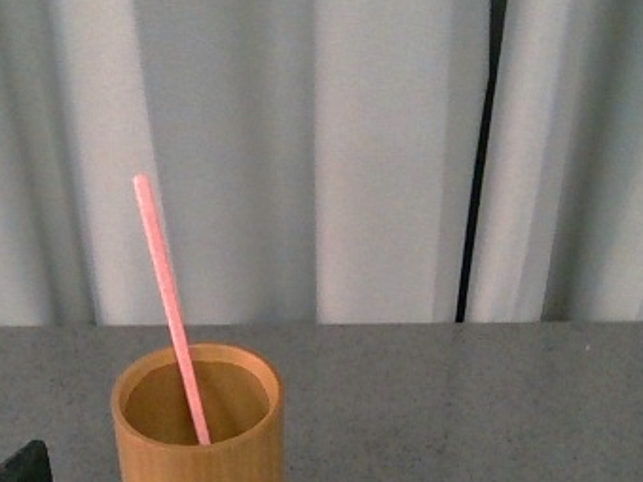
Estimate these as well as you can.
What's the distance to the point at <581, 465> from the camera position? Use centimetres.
49.6 centimetres.
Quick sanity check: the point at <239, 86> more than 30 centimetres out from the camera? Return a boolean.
True
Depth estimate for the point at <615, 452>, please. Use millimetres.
509 millimetres.
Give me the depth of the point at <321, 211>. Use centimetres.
60.8 centimetres.
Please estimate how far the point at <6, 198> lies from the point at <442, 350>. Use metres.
0.369 metres.
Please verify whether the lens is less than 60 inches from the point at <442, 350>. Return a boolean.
True
